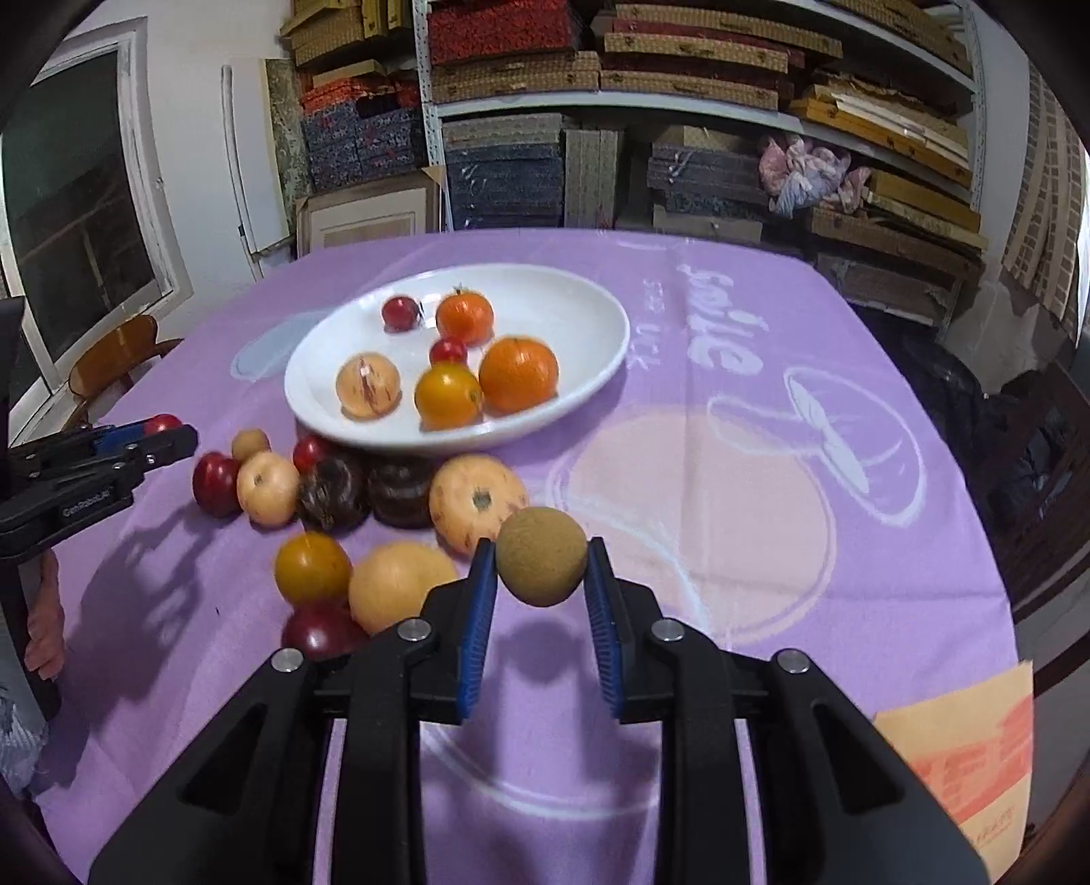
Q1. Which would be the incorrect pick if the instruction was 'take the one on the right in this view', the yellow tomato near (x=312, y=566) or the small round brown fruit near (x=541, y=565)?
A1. the yellow tomato

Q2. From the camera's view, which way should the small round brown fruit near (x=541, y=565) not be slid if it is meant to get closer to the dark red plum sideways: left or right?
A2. right

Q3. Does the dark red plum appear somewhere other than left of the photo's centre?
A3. no

